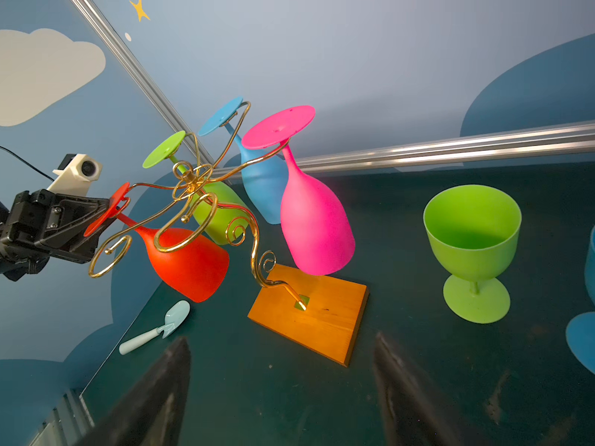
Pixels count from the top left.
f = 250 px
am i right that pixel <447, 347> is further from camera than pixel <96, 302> No
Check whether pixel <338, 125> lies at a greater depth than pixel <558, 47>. Yes
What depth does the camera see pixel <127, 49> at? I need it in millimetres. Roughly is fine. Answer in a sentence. That's 664 mm.
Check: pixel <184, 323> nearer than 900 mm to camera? Yes
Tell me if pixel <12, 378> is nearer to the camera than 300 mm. No
